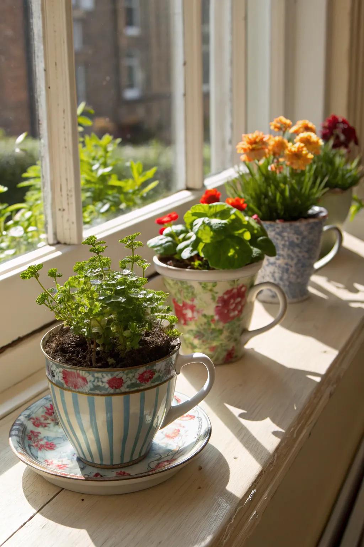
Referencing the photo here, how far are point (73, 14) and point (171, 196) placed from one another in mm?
418

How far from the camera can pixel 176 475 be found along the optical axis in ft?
1.93

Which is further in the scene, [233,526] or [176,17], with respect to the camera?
[176,17]

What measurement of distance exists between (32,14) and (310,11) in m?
1.08

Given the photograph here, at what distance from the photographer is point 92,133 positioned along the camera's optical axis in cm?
112

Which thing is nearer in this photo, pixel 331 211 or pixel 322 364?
pixel 322 364

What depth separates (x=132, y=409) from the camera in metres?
0.52

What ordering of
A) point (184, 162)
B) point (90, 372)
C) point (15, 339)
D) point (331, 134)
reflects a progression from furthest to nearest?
1. point (331, 134)
2. point (184, 162)
3. point (15, 339)
4. point (90, 372)

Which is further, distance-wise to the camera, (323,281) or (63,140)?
(323,281)

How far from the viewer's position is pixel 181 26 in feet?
3.67

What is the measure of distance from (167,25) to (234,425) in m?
0.84

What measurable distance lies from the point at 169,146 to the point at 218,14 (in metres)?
0.38

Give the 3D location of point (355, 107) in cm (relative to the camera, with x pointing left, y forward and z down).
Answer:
(-57, 182, -54)

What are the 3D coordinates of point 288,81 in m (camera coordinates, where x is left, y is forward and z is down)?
(-0.32, 1.66, -0.57)

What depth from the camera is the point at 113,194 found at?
1105 mm

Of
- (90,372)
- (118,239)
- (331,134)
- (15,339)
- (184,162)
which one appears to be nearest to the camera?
(90,372)

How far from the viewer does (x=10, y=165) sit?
31.8 inches

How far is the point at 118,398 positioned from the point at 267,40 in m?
1.29

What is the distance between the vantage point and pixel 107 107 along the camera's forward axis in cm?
115

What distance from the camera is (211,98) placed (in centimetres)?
138

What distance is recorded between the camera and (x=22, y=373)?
782 mm

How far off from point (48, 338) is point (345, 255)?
98 centimetres

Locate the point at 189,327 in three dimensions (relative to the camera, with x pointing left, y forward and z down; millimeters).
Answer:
(-11, 823, 80)
